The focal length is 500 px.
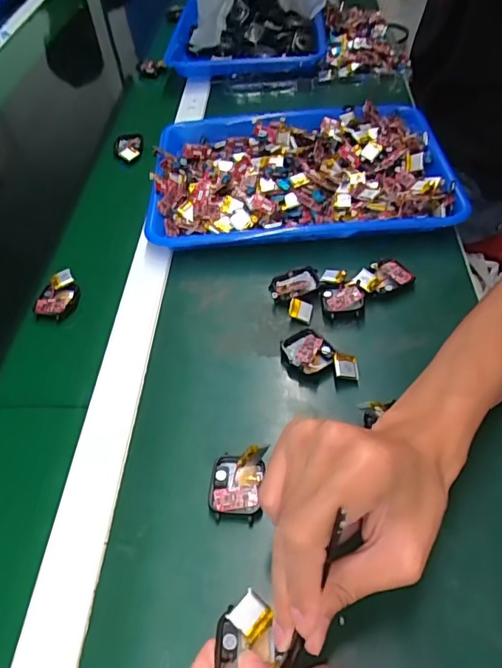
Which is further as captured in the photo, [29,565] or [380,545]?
[29,565]

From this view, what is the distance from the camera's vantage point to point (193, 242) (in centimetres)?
50.5

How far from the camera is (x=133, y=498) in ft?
1.177

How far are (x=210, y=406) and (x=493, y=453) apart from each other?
0.210 meters

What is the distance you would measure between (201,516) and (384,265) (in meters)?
0.281

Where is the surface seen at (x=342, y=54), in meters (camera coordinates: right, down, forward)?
(0.144, -0.438, 0.782)

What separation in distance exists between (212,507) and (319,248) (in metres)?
0.288

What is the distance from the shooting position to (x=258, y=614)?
27.0 cm

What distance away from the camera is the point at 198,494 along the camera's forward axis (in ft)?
1.168

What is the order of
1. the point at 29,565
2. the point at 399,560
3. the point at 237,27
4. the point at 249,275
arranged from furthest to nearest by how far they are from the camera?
the point at 237,27 → the point at 249,275 → the point at 29,565 → the point at 399,560

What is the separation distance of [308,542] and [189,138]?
559 millimetres

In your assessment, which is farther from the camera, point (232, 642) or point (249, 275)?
point (249, 275)

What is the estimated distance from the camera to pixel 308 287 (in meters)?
0.468

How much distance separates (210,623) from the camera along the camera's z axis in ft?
1.005

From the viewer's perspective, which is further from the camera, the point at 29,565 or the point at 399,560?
the point at 29,565

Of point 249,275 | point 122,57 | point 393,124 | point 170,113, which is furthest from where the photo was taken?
point 122,57

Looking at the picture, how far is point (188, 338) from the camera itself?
1.496 feet

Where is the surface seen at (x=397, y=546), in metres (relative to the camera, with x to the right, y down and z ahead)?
(0.073, 0.106, 0.248)

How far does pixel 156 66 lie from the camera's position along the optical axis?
0.829m

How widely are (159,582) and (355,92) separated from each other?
28.52 inches

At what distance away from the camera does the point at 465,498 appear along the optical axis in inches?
12.85

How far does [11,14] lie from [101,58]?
0.556m

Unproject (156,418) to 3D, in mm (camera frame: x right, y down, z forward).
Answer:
(-77, 69, 405)
